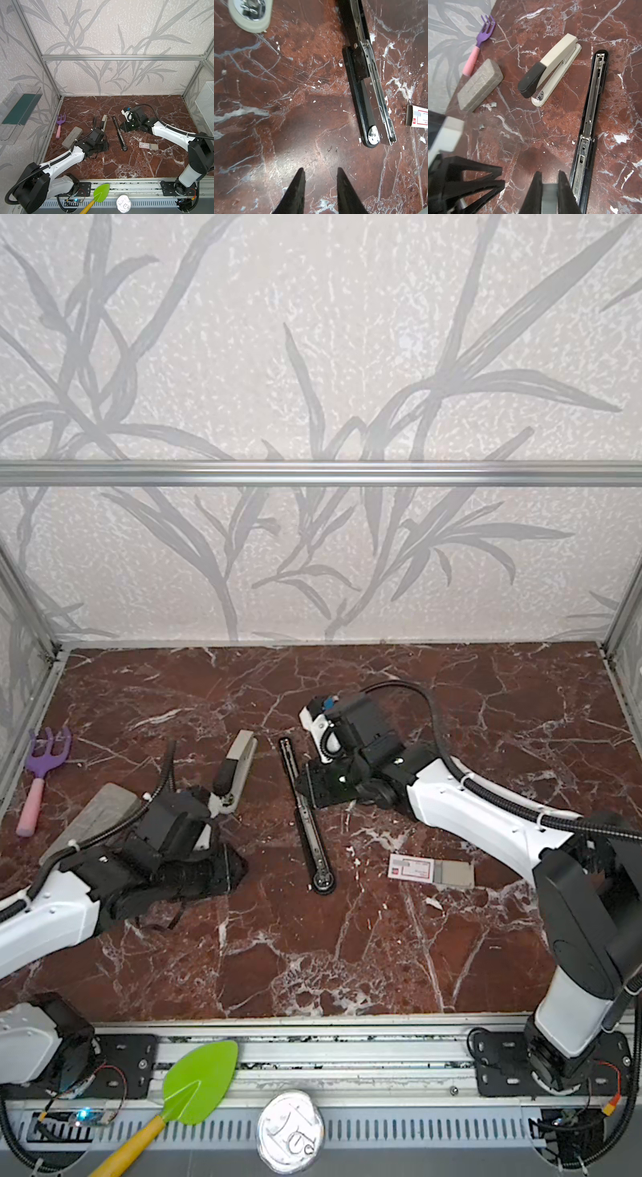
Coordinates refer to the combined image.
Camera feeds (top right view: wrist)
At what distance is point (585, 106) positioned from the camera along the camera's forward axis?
0.196 meters

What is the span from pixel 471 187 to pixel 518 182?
12.2cm

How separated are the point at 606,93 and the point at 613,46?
86 mm

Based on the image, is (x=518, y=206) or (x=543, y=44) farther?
(x=543, y=44)

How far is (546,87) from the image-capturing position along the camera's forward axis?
0.265 meters

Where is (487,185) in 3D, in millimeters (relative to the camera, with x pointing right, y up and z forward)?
(-67, -107, 183)

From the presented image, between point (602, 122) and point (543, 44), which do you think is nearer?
point (602, 122)

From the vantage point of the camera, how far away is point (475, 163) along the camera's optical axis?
0.212 meters

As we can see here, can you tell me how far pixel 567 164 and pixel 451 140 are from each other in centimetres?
18.1

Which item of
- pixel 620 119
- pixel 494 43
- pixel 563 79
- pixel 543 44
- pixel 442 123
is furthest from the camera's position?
pixel 494 43

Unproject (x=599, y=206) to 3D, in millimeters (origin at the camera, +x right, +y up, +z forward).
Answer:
(101, -146, 178)

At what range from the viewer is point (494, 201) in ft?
0.961

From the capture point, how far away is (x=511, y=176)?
28.1cm

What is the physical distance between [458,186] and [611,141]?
0.227m

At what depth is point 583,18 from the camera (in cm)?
25.7

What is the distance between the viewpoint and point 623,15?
21.1 cm

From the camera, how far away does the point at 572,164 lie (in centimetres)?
21.3
